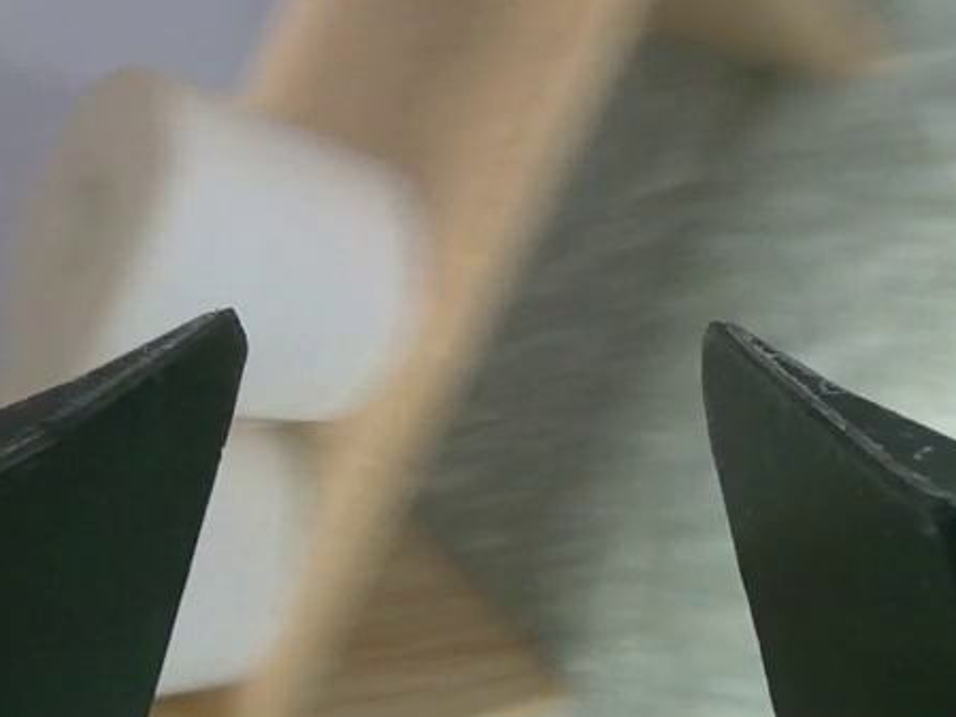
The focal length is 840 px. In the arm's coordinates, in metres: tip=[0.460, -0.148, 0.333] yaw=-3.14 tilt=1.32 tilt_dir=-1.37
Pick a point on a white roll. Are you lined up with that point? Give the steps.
White roll: at (179, 205)
Going straight down, the gripper lands at: (908, 474)
Offset right in the image ≈ -0.114 m
Offset up in the image ≈ 0.055 m
Image right, in the arm's axes = (cos(yaw), sin(yaw)) = (cos(-3.14), sin(-3.14)) = (-1.000, -0.002)
Image up, in the arm's axes = (-sin(yaw), cos(yaw)) = (0.002, -1.000)
Move = offset right × image right + offset up × image up = -0.114 × (-1.000, -0.002) + 0.055 × (0.002, -1.000) = (0.114, -0.055) m
New position = tip + move = (0.460, -0.148) + (0.114, -0.055) = (0.574, -0.203) m
Distance to move = √(0.114² + (-0.055)²) = 0.127 m
Lined up (within 0.02 m)? 0.127 ≥ 0.02, so no
